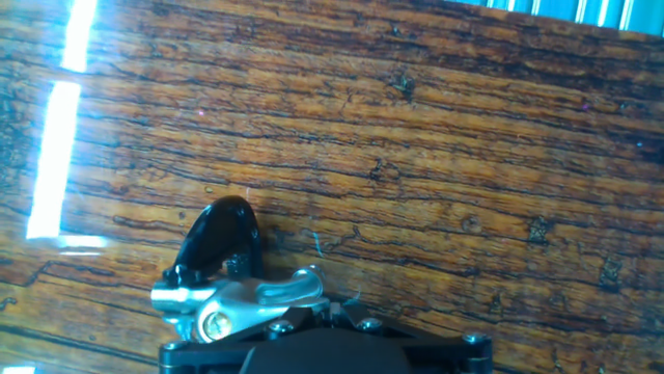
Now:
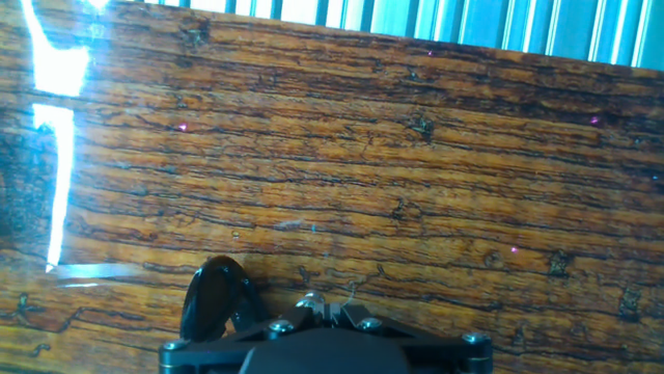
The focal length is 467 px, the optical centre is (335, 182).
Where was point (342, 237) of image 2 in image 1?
[318, 197]
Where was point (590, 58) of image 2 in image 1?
[577, 19]
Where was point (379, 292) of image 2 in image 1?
[354, 254]
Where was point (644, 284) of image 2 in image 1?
[626, 254]
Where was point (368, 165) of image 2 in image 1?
[347, 123]
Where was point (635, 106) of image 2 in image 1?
[621, 70]
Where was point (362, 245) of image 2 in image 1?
[338, 206]
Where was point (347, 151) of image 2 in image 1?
[325, 108]
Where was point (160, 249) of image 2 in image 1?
[131, 203]
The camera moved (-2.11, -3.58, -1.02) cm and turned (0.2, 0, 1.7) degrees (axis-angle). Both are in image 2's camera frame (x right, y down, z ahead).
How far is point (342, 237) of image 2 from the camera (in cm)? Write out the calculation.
In image 1: (318, 197)
Lens distortion: small
Without the rotation = (318, 197) rotated by (-0.2, 0, -1.7) degrees = (318, 199)
Disparity in y = 199 - 237 = -38 px
Pixels from centre = 199 - 182 = 17 px
Depth = (focal length × move down - pixels from centre × move ahead) / disparity = (467 × (-3.58) - 17 × (-1.02)) / (-38) = (-1671.86 - (-17.34)) / (-38) = -1654.52 / (-38) = 43.5 cm
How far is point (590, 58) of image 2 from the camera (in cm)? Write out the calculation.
In image 1: (577, 19)
Lens distortion: small
Without the rotation = (577, 19) rotated by (-0.2, 0, -1.7) degrees = (572, 14)
Disparity in y = 14 - 58 = -44 px
Pixels from centre = 14 - 182 = -168 px
Depth = (focal length × move down - pixels from centre × move ahead) / disparity = (467 × (-3.58) - (-168) × (-1.02)) / (-44) = (-1671.86 - 171.36) / (-44) = -1843.22 / (-44) = 41.9 cm
